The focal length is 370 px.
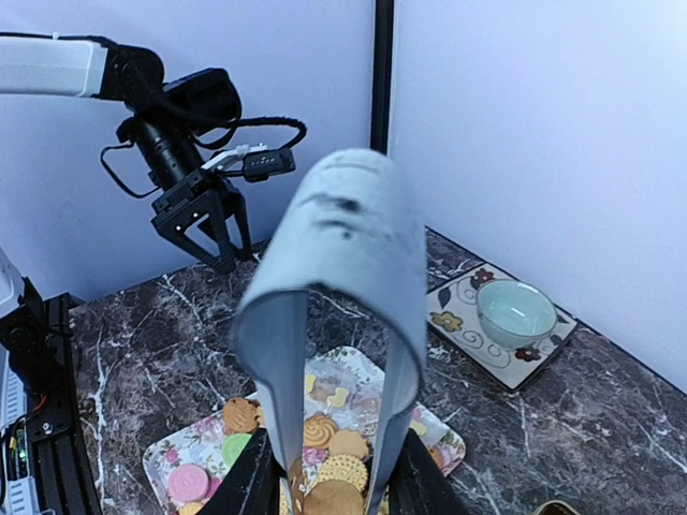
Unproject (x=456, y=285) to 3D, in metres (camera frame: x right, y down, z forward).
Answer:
(0.200, 0.044, 0.575)

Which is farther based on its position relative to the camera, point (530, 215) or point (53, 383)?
point (530, 215)

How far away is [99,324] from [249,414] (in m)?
0.314

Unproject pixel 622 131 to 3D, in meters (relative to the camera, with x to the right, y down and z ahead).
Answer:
(0.418, -0.184, 0.397)

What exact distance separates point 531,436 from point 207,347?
17.20 inches

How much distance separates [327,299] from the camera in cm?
57.0

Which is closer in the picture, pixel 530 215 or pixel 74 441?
pixel 74 441

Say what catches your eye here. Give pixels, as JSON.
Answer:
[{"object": "pale bent strip", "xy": [355, 215]}]

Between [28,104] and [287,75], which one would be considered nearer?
[28,104]

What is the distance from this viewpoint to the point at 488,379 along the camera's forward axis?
0.435 metres

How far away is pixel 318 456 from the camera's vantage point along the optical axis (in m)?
0.347

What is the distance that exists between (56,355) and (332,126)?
67.4 cm

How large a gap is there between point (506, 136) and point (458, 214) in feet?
0.647

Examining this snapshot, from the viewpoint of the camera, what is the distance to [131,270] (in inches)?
24.47

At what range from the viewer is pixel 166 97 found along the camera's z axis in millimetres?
321

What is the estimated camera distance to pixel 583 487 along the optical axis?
29.1 cm

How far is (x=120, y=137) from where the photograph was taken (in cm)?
35.1

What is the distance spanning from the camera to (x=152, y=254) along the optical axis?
0.635m
